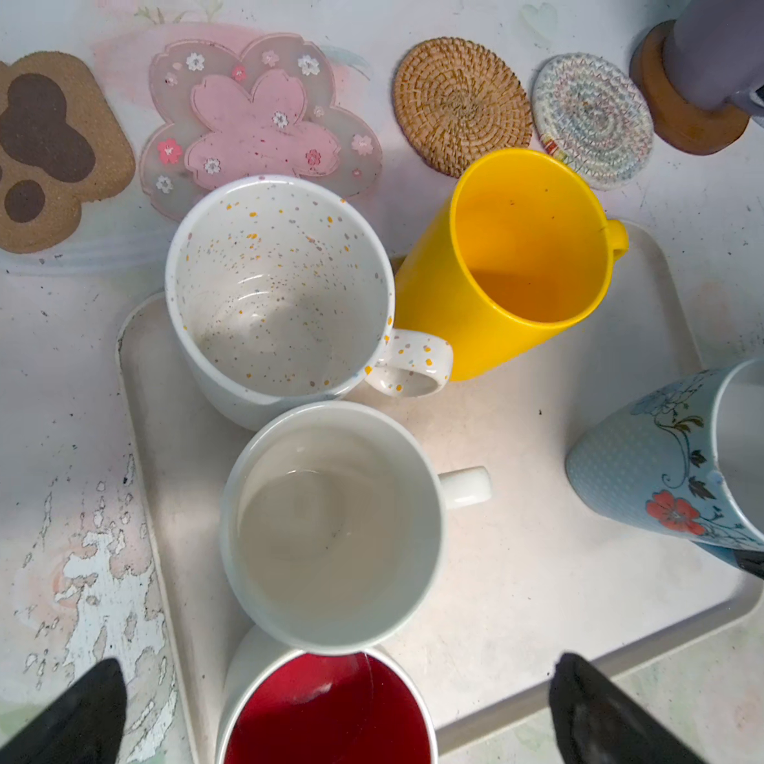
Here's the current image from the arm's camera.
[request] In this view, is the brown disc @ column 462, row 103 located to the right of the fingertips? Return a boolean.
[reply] true
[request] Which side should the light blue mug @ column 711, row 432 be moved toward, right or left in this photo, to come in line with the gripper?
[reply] left
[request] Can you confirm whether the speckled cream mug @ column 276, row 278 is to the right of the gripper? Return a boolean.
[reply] false
